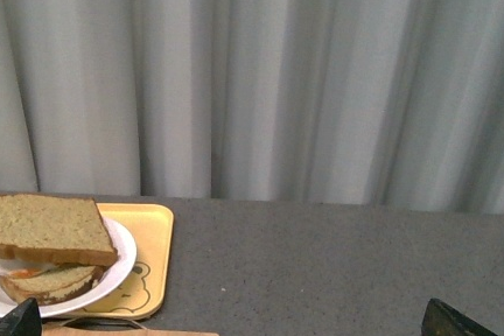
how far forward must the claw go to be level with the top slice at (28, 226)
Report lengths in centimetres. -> around 34.3 cm
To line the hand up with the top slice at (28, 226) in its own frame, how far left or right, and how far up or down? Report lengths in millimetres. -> left: 175 mm and down: 198 mm
